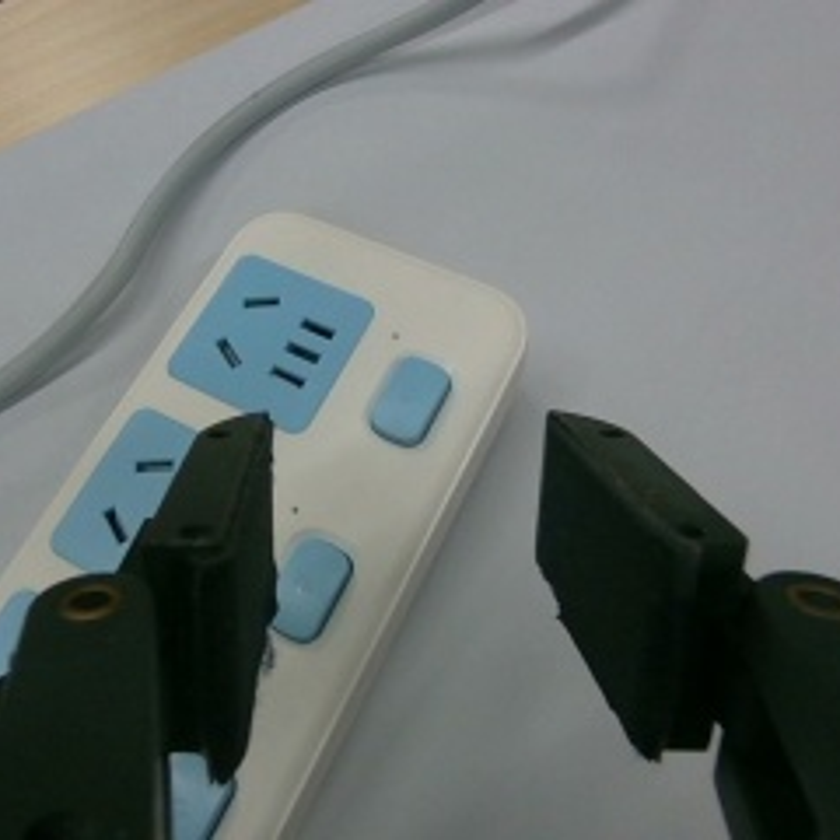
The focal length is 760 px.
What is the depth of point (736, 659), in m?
0.069
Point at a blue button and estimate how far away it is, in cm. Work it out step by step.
Pixel: (411, 397)
Edge pixels: (391, 437), (429, 362)
Span in the image = sqrt((429 - 391)^2 + (437 - 362)^2) = 84 px
Actual span: about 1.8 cm
Distance = focal length * actual span / span in the image = 760 * 1.8 / 84 = 16.3 cm
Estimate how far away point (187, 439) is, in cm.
15.4
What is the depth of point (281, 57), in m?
0.238
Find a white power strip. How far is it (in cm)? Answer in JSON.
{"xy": [334, 337], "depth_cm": 16.0}
